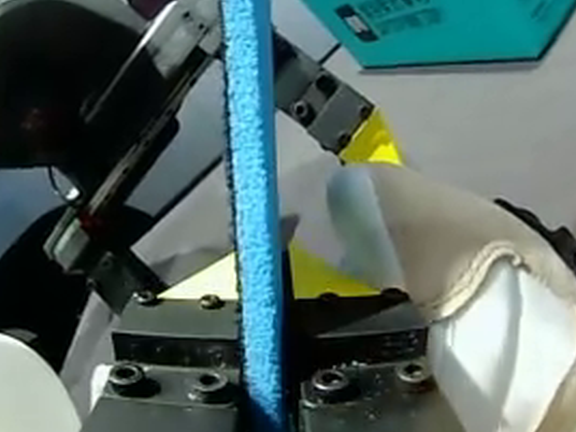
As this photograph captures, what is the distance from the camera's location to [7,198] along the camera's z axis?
2329 millimetres

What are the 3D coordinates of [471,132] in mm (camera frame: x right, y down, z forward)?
(130, -53, 301)

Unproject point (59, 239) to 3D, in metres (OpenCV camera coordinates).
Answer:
(-0.097, 0.015, 0.179)

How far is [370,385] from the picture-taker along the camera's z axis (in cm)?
7.5

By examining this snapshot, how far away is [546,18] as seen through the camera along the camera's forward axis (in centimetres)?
27.4

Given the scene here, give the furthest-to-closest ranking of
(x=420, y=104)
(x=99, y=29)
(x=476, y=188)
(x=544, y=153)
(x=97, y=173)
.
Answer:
(x=420, y=104) → (x=476, y=188) → (x=544, y=153) → (x=97, y=173) → (x=99, y=29)

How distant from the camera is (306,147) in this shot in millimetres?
563

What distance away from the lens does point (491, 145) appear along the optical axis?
274 millimetres

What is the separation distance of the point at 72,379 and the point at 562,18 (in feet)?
2.158

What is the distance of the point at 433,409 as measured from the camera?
68mm

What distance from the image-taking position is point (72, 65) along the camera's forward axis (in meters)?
0.127

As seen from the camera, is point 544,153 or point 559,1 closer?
point 544,153

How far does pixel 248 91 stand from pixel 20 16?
3.19 inches

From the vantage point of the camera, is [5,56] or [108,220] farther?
[108,220]

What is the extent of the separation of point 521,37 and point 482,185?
0.402 ft

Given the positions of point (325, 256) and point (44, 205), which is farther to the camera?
point (44, 205)

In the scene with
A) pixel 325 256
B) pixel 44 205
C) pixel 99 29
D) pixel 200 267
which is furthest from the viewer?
pixel 44 205

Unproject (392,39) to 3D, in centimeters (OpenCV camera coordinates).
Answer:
(11.5, -18.6, 45.7)

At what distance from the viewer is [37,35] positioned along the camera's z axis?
10.7 cm

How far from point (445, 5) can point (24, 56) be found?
1.042 ft

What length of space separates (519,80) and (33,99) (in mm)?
305

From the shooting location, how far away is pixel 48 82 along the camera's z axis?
0.402 feet
